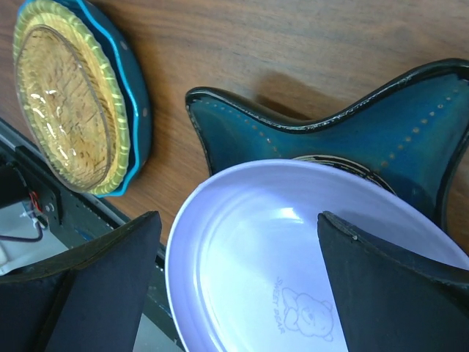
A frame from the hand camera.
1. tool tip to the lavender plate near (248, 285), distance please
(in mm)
It's 77mm.
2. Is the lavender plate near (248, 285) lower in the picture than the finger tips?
Yes.
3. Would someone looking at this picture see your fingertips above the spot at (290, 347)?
Yes.
